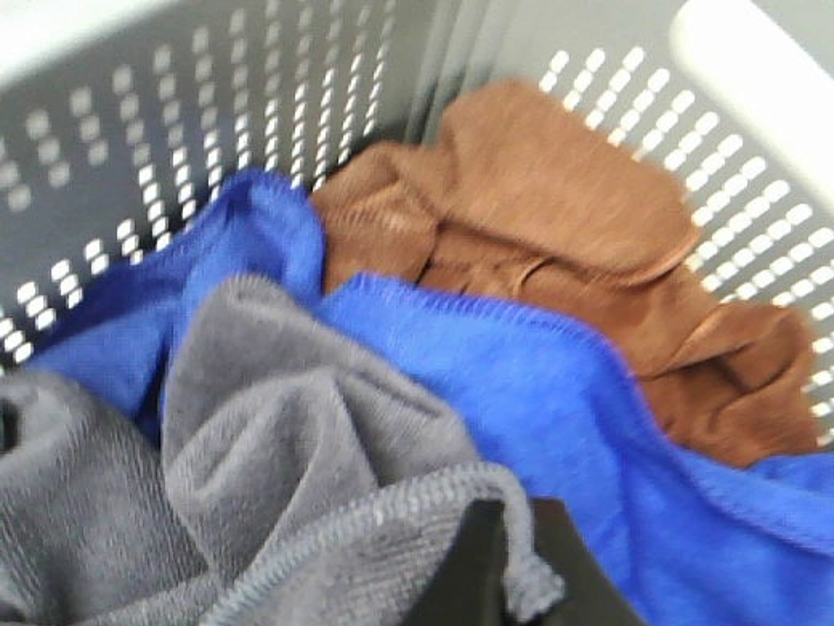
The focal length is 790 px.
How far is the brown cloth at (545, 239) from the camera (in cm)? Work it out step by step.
Actual span ≈ 17.3 cm
Opposite edges: (357, 157), (810, 354)
Span in the image = sqrt((810 - 357)^2 + (354 - 157)^2) = 494 px
Depth = focal length * actual span / span in the image = 790 * 17.3 / 494 = 27.7 cm
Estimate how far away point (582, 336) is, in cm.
26.8
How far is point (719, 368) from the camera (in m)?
0.29
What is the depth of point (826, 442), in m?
0.30
